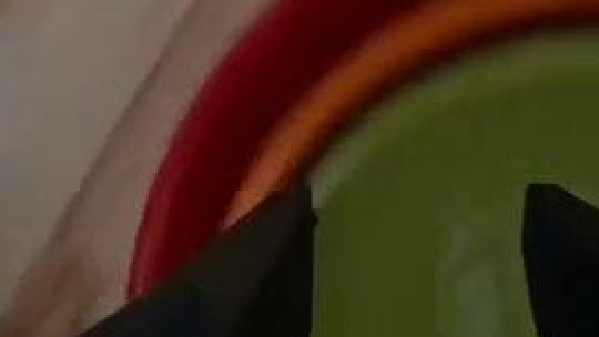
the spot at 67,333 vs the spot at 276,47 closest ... the spot at 276,47
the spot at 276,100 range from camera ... 18.0 centimetres
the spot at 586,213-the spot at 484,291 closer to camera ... the spot at 586,213
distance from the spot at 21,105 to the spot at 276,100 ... 16.0 centimetres
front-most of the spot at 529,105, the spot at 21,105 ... the spot at 529,105
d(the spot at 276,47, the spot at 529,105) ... 6.8 centimetres
